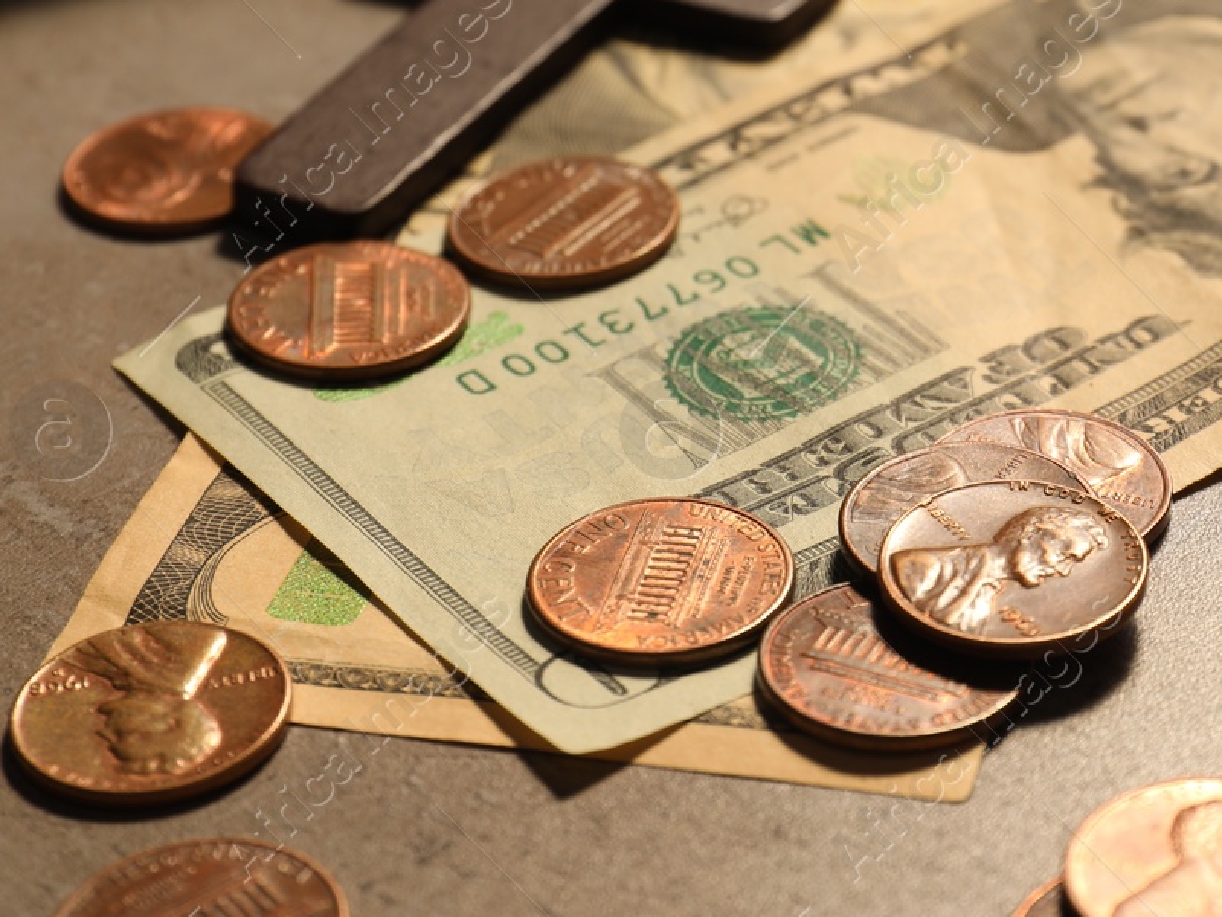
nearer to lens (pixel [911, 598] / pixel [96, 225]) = Pixel [911, 598]
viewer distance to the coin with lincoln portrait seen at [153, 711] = 224 mm
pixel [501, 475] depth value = 244 mm
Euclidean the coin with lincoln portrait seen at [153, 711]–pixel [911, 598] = 52 mm
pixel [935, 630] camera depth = 224 mm
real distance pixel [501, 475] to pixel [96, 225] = 48 mm
